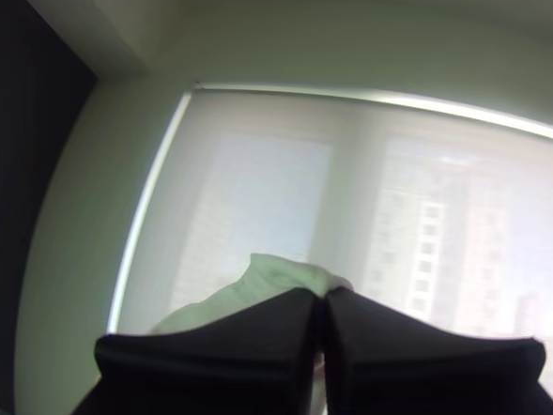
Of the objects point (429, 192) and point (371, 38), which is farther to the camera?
point (371, 38)

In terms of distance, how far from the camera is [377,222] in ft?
2.289

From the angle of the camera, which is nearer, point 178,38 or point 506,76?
point 506,76

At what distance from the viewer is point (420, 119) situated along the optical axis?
2.432 feet

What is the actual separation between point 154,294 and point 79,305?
0.317 metres

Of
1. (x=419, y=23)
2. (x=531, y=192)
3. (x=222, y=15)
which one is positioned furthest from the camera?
(x=222, y=15)

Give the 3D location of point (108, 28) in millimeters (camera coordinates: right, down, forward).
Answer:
(-594, -597, 874)

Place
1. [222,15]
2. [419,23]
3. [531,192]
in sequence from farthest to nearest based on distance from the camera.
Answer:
1. [222,15]
2. [419,23]
3. [531,192]

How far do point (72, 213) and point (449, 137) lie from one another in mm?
1188

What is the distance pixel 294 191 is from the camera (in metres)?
0.775

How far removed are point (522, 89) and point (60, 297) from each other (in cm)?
156.5

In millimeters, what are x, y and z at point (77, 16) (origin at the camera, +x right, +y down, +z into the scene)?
(-715, -645, 818)

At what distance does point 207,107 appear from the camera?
3.070 ft

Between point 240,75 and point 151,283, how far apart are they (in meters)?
0.646

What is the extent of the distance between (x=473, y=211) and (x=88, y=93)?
1445 millimetres

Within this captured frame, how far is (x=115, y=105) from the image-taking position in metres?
1.073

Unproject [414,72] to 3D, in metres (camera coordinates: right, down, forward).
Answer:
(0.366, -0.370, 0.768)

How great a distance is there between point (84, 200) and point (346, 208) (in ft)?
2.822

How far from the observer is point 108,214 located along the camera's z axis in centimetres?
91.5

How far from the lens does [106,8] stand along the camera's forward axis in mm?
801

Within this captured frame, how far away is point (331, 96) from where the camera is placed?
0.820 meters

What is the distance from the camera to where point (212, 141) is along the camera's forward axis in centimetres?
88.9
